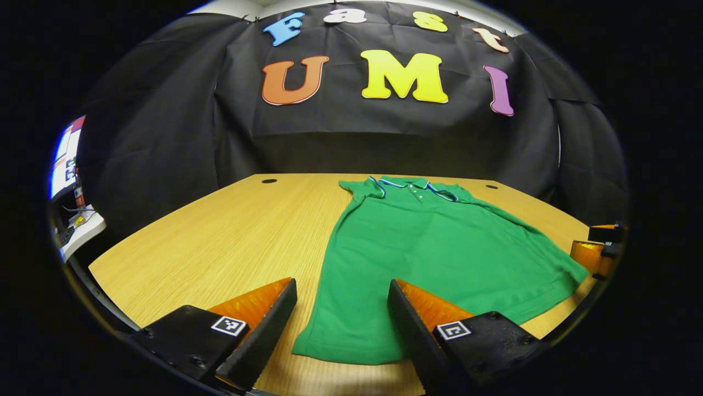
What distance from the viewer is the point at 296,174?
67.9 centimetres

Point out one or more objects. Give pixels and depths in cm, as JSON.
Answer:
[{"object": "shirt", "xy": [434, 247], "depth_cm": 22.1}]

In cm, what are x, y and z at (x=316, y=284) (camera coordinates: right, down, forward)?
(-3.6, 10.0, 16.6)

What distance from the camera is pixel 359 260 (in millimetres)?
201

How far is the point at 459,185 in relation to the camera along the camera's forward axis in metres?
0.538

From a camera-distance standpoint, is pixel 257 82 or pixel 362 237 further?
pixel 257 82

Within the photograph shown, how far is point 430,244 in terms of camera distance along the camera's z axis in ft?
0.749

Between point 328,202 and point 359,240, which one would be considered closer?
point 359,240

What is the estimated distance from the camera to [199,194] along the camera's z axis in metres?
0.578

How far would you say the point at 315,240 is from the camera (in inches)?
9.79

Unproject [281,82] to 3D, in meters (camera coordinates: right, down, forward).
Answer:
(-0.298, -0.579, 0.552)

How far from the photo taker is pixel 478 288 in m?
0.134

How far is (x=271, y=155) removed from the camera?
2.219 feet

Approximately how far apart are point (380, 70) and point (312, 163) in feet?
1.730

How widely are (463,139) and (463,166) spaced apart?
0.132 meters

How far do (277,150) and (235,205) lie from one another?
0.394m

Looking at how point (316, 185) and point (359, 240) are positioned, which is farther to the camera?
point (316, 185)

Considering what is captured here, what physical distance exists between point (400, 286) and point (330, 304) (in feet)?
0.220
